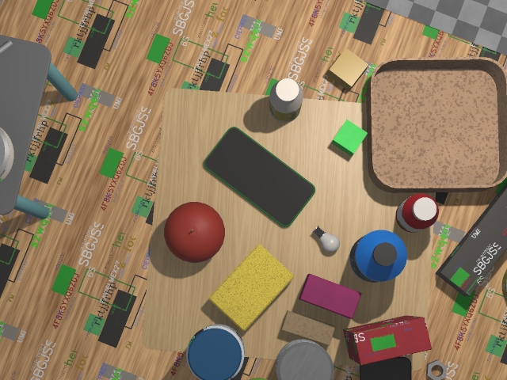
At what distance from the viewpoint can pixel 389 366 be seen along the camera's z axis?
152.2cm

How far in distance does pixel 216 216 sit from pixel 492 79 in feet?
1.45

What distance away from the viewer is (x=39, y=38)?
1578 millimetres

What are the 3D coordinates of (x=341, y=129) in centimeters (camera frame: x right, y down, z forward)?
(12.2, -8.4, 152.8)

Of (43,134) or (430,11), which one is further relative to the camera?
(430,11)

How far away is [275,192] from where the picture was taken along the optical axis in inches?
60.87

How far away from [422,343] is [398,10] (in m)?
1.19

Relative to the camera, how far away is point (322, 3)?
1.58 metres

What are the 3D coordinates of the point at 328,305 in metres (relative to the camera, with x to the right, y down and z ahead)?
(0.101, 0.156, 1.480)

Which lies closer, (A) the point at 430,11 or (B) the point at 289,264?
(B) the point at 289,264

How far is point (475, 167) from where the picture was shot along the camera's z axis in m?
1.55

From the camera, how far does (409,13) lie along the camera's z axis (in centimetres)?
239.4

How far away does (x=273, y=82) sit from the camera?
1571 mm

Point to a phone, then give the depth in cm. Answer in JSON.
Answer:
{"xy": [259, 176], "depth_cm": 154.8}

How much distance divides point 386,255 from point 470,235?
0.550 feet

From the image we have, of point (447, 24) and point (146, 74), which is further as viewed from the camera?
point (447, 24)

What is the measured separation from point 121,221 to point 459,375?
51.7cm

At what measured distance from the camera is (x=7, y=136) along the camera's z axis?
1.32 meters
